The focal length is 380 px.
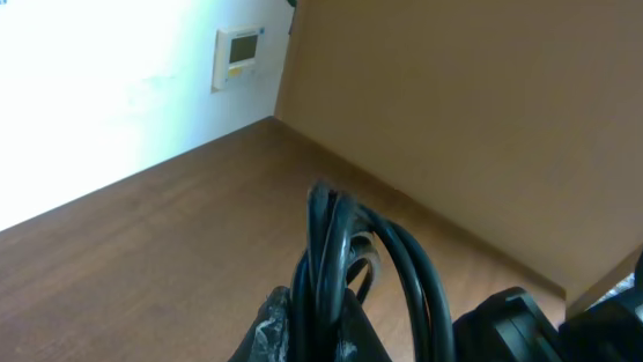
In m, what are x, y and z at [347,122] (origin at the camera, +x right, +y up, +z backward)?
(0.064, 0.144, -0.918)

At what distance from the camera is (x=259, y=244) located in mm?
665

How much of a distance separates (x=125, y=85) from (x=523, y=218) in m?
0.800

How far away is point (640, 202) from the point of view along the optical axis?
2.209 feet

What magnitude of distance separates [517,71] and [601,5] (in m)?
0.152

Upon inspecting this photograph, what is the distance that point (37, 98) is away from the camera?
0.503m

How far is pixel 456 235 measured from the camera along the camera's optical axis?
0.825 meters

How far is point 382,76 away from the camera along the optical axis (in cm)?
82.9

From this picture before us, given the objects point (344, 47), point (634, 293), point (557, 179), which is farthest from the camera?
point (344, 47)

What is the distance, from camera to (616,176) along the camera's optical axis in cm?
67.5

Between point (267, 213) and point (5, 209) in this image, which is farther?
point (267, 213)

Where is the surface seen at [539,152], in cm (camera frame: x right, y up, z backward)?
(42.3, 5.6, -72.4)

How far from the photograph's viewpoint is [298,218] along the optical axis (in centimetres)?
74.0

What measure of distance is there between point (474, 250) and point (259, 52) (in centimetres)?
63.9

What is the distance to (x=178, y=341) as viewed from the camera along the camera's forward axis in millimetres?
498

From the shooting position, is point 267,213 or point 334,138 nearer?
point 267,213

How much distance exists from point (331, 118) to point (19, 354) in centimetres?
72.3

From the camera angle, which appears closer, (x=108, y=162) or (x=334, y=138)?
(x=108, y=162)

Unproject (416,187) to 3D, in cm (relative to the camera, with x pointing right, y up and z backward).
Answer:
(22.5, -1.6, -88.5)

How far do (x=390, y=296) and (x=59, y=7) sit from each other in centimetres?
64.2

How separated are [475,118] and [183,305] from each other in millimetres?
637

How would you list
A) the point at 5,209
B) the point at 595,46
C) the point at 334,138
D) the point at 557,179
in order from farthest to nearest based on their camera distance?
the point at 334,138
the point at 557,179
the point at 595,46
the point at 5,209

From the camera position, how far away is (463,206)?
2.767ft
